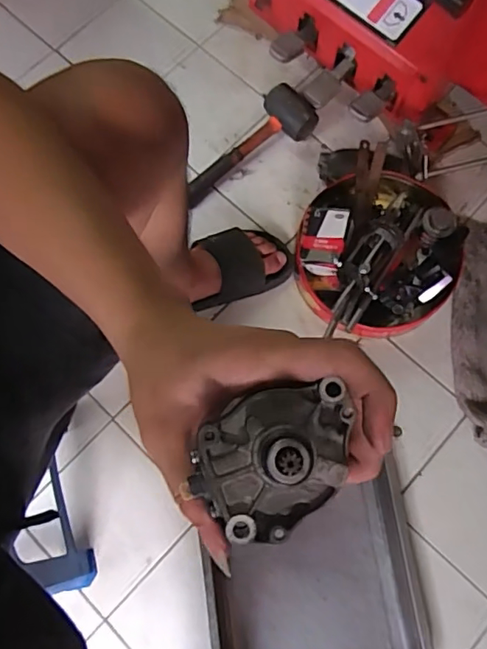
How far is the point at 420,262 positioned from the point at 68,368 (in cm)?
60.1

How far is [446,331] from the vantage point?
86.1cm

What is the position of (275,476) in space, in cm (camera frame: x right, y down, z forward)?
(1.3, 6.0, 21.1)

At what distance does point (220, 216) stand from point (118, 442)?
0.412 metres

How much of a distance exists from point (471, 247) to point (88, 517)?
74.8cm

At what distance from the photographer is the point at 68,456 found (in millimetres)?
806

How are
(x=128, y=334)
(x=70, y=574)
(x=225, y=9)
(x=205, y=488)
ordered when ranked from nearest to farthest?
(x=205, y=488) → (x=128, y=334) → (x=70, y=574) → (x=225, y=9)

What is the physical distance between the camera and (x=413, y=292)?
0.830 metres

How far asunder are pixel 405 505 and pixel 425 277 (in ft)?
1.130

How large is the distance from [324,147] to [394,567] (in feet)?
2.270

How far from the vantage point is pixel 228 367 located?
0.785 ft

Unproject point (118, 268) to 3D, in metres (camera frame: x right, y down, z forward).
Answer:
(-0.072, -0.032, 0.303)

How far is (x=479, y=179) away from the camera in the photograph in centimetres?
92.7

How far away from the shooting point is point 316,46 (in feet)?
3.106

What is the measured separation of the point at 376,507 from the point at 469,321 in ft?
1.077

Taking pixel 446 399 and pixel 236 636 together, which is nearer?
pixel 236 636

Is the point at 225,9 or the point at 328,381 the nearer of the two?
the point at 328,381

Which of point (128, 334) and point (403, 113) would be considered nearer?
point (128, 334)

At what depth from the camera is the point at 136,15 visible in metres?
1.006

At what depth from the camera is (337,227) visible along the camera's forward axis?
80.2 centimetres

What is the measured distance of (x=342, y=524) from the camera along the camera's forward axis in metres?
0.775

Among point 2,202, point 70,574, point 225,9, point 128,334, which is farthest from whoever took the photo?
point 225,9

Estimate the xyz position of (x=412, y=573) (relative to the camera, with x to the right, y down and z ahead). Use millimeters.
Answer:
(243, 357, 765)
